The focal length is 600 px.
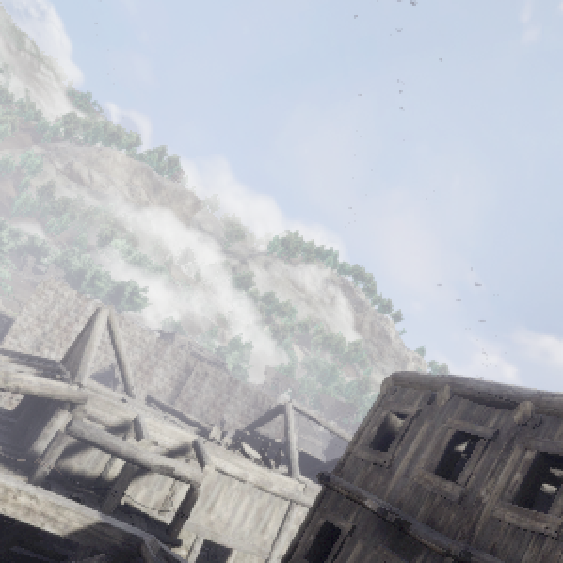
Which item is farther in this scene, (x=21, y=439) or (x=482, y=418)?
(x=21, y=439)

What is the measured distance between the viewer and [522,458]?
894 cm

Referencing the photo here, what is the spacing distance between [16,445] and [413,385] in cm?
1614

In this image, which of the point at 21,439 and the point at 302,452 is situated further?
the point at 302,452

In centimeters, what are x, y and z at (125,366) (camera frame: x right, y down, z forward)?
(-677, 400, 2710)

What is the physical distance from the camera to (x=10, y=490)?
813 centimetres

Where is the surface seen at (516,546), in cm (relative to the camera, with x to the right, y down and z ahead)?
(344, 389, 794)

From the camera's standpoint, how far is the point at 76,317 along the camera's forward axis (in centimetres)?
3601

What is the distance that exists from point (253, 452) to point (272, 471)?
1.06 meters

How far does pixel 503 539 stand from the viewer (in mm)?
8225

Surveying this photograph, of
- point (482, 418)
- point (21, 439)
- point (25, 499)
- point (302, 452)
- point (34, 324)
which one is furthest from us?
point (34, 324)

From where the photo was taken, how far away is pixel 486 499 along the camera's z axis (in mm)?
8992

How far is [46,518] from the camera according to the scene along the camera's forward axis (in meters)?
8.23

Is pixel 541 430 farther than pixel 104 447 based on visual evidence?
No

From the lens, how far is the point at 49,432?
20189 millimetres

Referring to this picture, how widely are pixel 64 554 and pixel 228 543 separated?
1327cm

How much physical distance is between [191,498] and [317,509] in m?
8.07

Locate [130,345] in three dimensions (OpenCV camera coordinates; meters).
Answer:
(-8.79, 4.19, 36.75)

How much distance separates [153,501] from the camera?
21.2 meters

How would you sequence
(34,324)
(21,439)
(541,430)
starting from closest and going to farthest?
1. (541,430)
2. (21,439)
3. (34,324)

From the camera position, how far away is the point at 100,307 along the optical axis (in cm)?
2570

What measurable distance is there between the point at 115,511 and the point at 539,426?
49.2 feet

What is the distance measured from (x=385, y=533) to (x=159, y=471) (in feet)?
35.3
